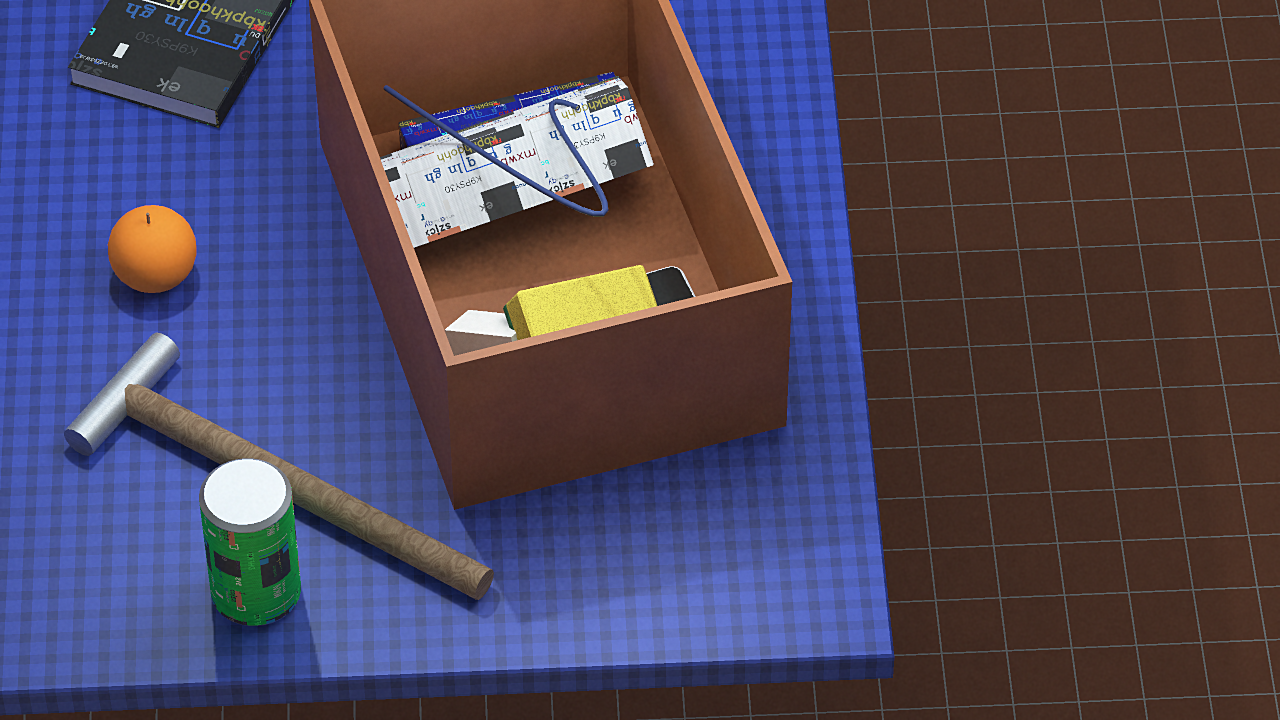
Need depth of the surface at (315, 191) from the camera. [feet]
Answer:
~11.7 feet
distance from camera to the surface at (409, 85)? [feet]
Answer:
~11.7 feet
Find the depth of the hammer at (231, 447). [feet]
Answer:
~11.1 feet
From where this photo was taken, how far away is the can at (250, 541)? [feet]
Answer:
~10.6 feet
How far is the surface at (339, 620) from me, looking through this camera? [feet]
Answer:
~10.9 feet
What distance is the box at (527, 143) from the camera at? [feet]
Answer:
~11.4 feet
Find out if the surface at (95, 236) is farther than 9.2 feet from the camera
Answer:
yes
